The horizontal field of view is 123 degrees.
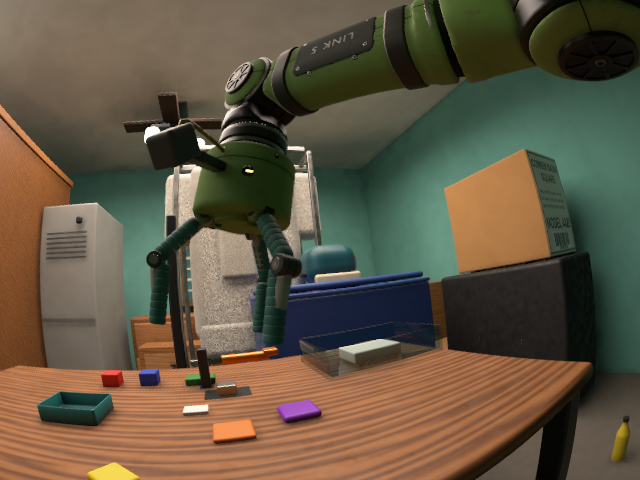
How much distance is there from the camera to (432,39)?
0.474ft

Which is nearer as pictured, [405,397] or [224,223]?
[224,223]

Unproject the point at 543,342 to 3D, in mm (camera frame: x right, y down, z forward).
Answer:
(1271, 583, 1297)

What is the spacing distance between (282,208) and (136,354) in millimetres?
2864

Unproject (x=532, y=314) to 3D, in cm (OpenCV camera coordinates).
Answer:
(122.9, 43.1, 138.9)

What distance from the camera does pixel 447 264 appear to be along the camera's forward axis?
3137 millimetres

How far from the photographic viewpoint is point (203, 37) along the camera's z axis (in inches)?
71.03

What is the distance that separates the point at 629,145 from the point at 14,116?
17.701 ft

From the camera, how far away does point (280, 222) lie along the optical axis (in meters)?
0.23

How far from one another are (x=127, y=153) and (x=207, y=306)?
111.01 inches

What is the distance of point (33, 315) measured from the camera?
4.928ft

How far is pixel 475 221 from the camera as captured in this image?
1.90m

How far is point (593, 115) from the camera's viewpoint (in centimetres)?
140.1

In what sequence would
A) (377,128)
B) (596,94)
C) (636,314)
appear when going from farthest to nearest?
1. (377,128)
2. (596,94)
3. (636,314)

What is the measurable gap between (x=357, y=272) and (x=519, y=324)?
107.6 cm

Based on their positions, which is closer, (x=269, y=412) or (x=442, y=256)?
(x=269, y=412)

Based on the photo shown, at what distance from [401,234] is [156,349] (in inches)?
127.27

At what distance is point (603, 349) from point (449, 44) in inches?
100.46

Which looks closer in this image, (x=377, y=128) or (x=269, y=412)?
(x=269, y=412)

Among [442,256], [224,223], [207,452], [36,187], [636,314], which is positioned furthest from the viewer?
[442,256]

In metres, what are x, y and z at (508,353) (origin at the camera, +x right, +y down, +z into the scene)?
(1.190, 0.717, 1.533)

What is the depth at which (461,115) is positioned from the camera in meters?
2.73

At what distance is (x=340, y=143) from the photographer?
3949 millimetres
